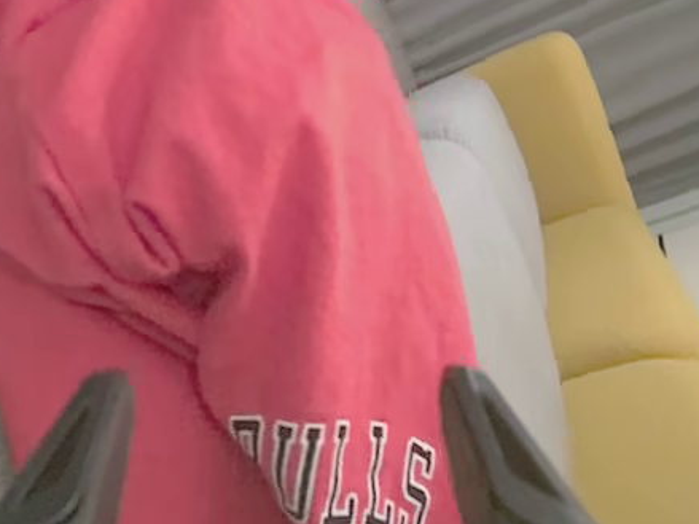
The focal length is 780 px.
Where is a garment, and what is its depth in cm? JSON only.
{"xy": [218, 249], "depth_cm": 14.1}
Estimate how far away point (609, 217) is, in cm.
253.1
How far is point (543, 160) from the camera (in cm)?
267.3
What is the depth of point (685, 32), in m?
3.191
